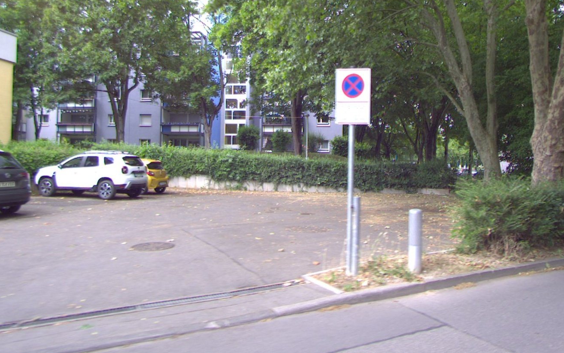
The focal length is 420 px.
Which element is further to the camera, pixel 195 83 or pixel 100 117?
pixel 100 117

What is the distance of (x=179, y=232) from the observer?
8.36 meters

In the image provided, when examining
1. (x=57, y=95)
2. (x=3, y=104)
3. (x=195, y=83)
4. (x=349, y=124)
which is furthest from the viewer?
(x=195, y=83)

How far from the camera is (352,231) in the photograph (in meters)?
5.19

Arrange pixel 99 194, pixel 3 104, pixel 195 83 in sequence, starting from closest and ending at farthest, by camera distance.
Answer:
1. pixel 99 194
2. pixel 3 104
3. pixel 195 83

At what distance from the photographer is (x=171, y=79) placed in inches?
1081

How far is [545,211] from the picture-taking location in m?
6.74

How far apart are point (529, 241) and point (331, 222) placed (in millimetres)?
3914

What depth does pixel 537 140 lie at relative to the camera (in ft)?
33.3

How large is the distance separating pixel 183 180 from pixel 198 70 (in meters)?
9.05

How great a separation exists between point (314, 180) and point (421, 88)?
6447 millimetres

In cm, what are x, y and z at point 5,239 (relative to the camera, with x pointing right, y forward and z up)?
(-484, 741, -106)

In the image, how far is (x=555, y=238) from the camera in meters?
7.40

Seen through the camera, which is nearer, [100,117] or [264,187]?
[264,187]

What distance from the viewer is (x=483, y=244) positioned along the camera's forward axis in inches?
256

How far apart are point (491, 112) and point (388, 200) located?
5.07m

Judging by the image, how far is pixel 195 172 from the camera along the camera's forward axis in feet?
73.4

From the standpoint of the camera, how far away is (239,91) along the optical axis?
46.3 metres

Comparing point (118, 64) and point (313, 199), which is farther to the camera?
point (118, 64)

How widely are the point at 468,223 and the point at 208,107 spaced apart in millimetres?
29108

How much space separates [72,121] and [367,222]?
4544 centimetres

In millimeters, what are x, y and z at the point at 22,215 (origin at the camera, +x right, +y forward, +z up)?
(-6361, 10365, -907)

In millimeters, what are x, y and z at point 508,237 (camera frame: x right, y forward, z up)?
(3449, 6549, -898)
